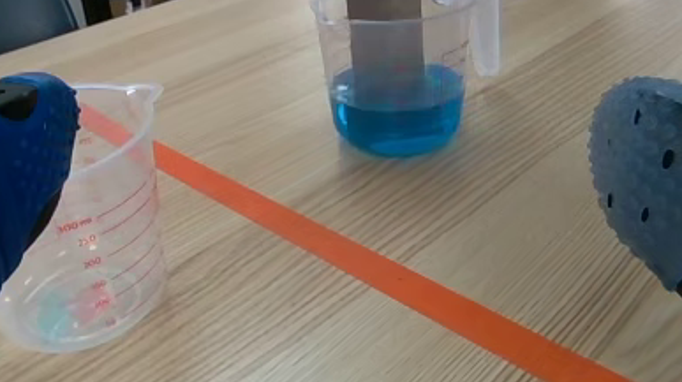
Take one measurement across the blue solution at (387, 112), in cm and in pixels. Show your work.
True size ≈ 7.4 cm
Edge pixels: (334, 116), (462, 108)
Size in pixels = √((462 - 334)² + (116 - 108)²) = 128 px
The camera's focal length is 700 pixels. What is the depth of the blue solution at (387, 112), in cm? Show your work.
Depth = focal length · true size / size in pixels = 700 · 7.4 / 128 = 40.5 cm
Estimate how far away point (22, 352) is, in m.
0.287
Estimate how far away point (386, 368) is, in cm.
25.9
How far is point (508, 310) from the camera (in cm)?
28.0
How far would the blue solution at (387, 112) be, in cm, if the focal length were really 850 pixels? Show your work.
Depth = focal length · true size / size in pixels = 850 · 7.4 / 128 = 49.1 cm
